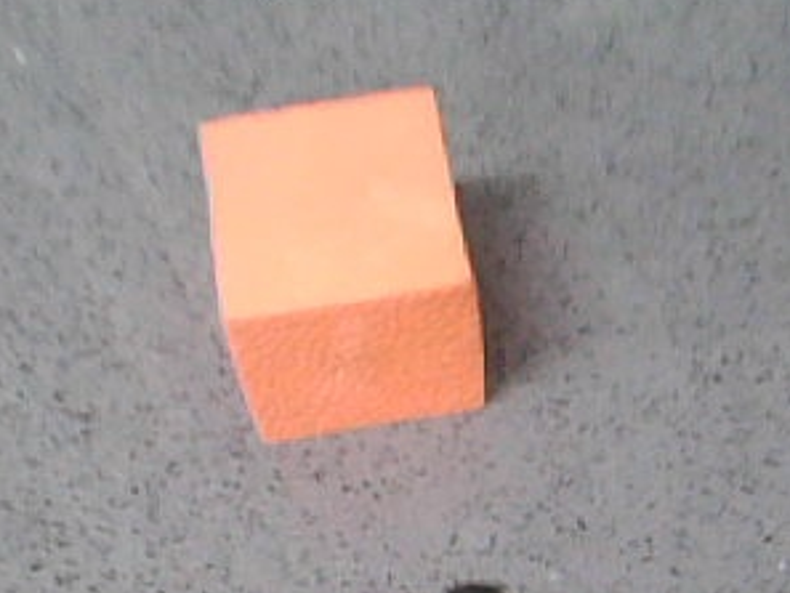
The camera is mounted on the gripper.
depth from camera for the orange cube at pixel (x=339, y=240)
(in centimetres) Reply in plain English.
That's 30.2cm.
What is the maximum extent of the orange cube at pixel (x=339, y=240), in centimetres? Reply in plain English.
About 8.2cm.
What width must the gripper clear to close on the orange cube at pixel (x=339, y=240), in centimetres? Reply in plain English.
The orange cube at pixel (x=339, y=240): about 5.6cm.
